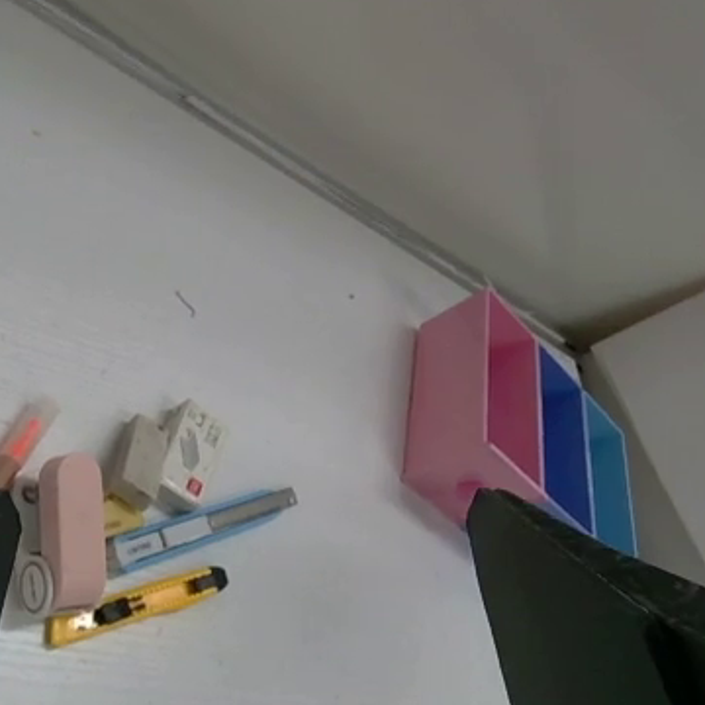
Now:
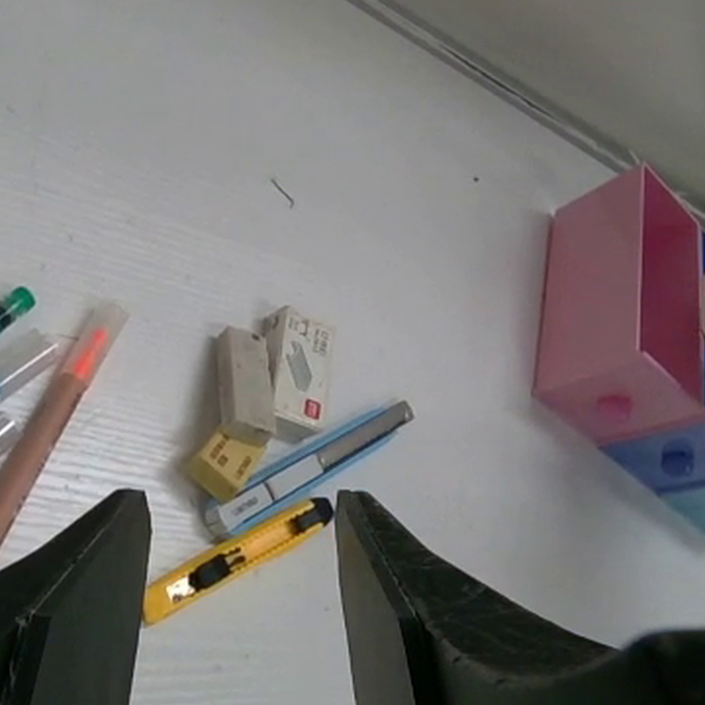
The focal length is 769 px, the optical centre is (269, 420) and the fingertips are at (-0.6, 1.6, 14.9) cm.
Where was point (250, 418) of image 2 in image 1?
[137, 481]
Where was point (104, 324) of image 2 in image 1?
[38, 415]
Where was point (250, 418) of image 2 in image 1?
[137, 481]
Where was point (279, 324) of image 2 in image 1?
[179, 413]
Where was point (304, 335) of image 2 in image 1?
[199, 426]
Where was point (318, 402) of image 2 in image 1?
[201, 482]
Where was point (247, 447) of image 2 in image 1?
[124, 511]
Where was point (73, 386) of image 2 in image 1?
[9, 465]
